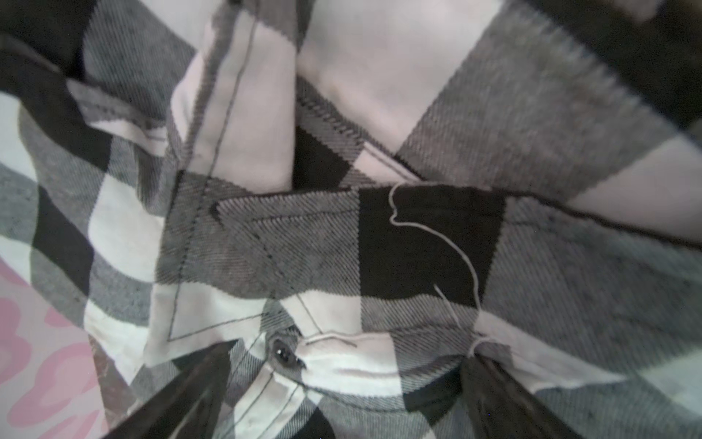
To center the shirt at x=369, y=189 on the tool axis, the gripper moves 0.7 cm to the right and 6.2 cm up.
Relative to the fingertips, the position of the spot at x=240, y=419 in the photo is lower.
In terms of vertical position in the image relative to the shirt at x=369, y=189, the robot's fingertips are further down.
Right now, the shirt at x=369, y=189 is 6.3 cm from the gripper tips.
